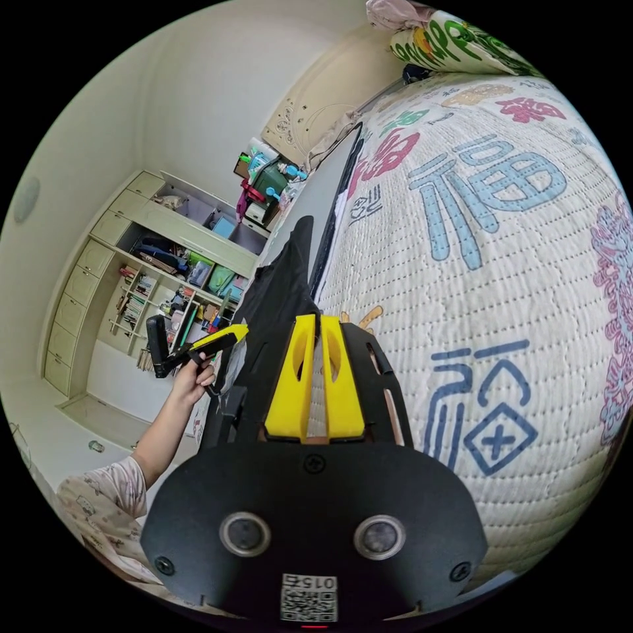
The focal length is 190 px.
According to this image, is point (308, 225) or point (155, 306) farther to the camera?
point (155, 306)

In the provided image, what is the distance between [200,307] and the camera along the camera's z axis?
3.154 metres

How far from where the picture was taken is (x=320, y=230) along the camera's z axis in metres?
0.371

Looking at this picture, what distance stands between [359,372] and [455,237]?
6.53 inches

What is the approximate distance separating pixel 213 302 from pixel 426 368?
11.660 ft

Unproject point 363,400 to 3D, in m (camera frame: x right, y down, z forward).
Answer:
(0.019, 0.031, 0.068)

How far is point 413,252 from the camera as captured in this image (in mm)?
176

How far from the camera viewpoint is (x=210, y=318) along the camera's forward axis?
310.8 cm

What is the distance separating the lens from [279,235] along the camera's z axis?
0.935 meters

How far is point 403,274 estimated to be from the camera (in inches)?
6.98

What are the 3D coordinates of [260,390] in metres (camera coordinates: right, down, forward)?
(-0.022, 0.028, 0.072)

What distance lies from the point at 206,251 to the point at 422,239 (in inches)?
142.20

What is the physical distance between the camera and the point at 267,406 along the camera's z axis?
67 mm

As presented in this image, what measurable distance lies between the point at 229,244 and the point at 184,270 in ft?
3.168

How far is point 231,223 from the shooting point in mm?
3239

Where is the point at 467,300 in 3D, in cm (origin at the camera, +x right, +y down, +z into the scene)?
(11.8, -1.7, 11.5)

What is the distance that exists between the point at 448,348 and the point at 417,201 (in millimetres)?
197

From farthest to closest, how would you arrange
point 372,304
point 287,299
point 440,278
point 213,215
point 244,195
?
point 213,215 → point 244,195 → point 287,299 → point 372,304 → point 440,278

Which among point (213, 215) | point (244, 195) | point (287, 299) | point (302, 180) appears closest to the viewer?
point (287, 299)

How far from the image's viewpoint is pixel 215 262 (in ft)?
9.874

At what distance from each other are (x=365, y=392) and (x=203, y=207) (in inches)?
173.23

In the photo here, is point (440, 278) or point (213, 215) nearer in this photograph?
point (440, 278)

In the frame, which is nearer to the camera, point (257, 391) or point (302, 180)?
point (257, 391)
